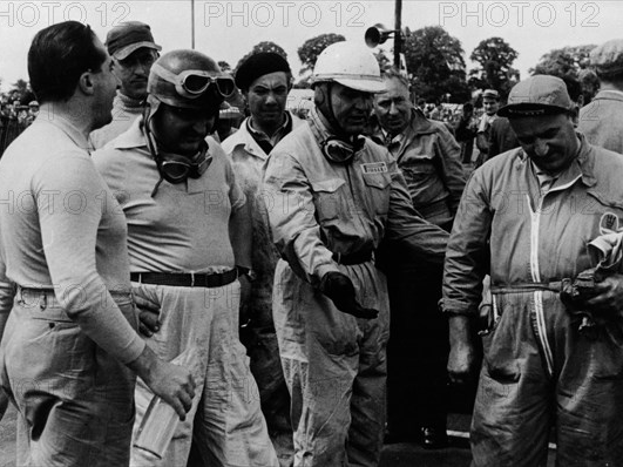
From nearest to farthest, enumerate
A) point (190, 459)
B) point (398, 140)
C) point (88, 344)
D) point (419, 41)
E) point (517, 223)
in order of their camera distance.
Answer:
point (88, 344)
point (517, 223)
point (190, 459)
point (398, 140)
point (419, 41)

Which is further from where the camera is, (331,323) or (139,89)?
(139,89)

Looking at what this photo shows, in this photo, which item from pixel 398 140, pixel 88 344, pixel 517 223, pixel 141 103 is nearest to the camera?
pixel 88 344

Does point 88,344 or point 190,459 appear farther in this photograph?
point 190,459

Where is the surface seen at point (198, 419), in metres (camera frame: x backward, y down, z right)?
(-3.89, 0.79, -0.48)

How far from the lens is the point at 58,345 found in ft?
10.1

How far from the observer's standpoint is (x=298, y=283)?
4458 mm

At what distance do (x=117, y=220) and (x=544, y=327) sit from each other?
1812 mm

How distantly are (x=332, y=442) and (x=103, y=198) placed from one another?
1.88 meters

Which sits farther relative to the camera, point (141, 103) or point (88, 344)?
point (141, 103)

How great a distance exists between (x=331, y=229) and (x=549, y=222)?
1.07m

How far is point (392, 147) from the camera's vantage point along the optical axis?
6.62 meters

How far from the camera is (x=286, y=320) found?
4.46 metres

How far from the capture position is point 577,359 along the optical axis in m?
3.81

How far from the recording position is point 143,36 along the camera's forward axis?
5626 millimetres

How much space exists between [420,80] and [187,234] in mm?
64529

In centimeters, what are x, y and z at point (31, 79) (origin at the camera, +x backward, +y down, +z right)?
(-313, -52, -95)

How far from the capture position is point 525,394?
12.8ft

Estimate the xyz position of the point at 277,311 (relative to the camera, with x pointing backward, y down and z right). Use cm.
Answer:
(-453, 38, -17)

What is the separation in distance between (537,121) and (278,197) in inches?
49.4

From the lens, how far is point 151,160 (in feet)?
12.8

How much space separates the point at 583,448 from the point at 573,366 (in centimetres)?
35

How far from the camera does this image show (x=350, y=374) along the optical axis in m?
4.44
